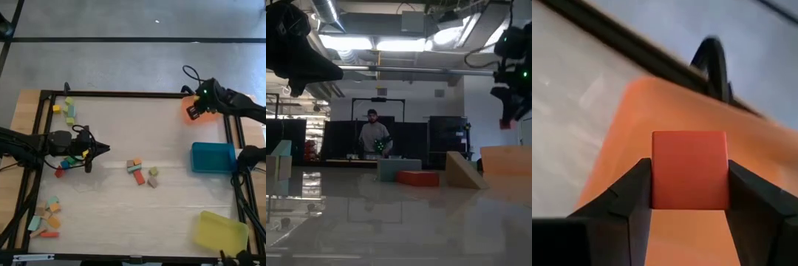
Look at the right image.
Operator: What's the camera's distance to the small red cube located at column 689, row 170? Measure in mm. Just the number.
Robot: 93
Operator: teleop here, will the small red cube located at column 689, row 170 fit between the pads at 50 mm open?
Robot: yes
